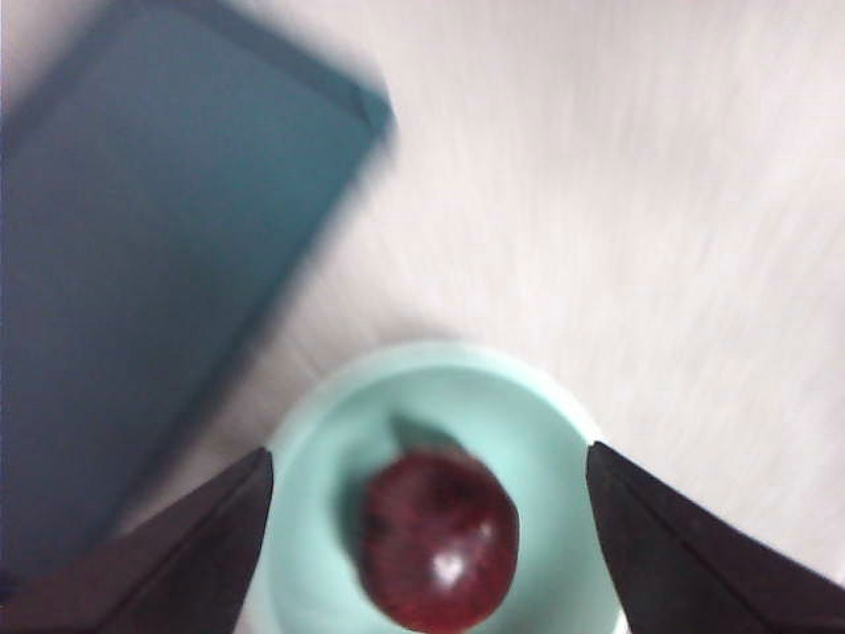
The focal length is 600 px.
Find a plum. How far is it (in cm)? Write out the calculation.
Location: (439, 539)
Opposite edges: (362, 533), (518, 545)
Span in the image = sqrt((518 - 362)^2 + (545 - 533)^2) = 156 px
Physical span ≈ 5.2 cm
Distance = focal length * physical span / span in the image = 600 * 5.2 / 156 = 20.0 cm
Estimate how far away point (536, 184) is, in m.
0.28
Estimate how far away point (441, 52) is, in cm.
29.3
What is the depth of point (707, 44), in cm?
29.9
